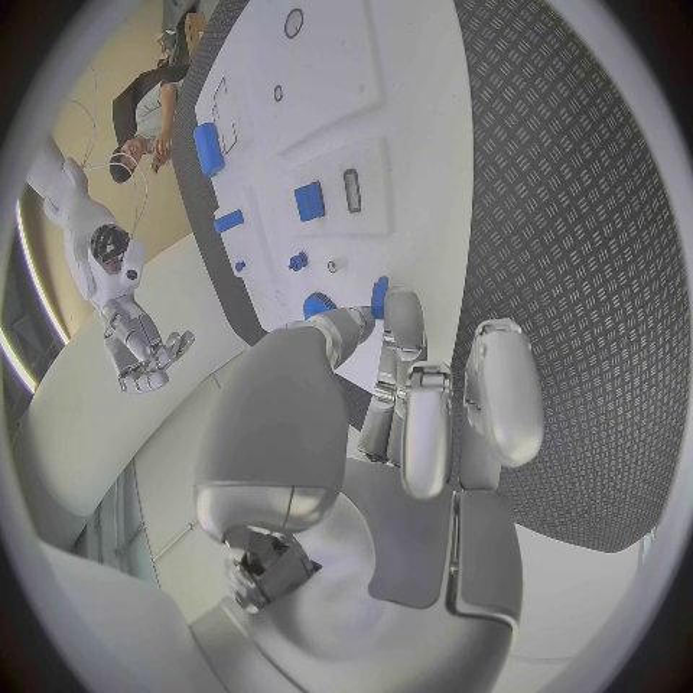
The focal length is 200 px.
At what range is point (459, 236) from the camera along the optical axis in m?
0.097

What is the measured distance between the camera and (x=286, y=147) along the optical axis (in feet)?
0.431

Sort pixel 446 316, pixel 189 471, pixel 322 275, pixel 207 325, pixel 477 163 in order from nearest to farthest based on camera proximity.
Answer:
pixel 477 163, pixel 446 316, pixel 322 275, pixel 189 471, pixel 207 325

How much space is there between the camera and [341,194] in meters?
0.126

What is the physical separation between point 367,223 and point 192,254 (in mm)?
1603

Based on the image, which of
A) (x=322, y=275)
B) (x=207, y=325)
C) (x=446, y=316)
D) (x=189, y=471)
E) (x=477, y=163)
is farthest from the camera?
(x=207, y=325)

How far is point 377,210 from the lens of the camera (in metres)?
0.117

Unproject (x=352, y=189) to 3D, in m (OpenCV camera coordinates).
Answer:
(0.002, -0.086, 0.116)

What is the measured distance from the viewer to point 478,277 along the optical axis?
4.18 inches

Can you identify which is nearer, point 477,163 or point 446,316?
point 477,163

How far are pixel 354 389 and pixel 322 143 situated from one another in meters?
0.234

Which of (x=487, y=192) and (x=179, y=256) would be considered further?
(x=179, y=256)

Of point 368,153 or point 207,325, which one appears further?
point 207,325

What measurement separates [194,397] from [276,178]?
5.643 feet

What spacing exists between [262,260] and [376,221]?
185 millimetres

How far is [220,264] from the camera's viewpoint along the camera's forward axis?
1.412ft

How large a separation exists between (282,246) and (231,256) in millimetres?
161

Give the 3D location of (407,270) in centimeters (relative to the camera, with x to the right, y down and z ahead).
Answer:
(4.1, -4.4, 13.1)

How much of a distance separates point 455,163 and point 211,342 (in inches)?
65.96

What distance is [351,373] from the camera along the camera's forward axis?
245 mm

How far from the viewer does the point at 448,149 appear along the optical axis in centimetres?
7.6

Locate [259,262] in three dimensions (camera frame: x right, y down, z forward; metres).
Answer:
(-0.127, -0.098, 0.249)

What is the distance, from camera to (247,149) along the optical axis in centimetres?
16.3
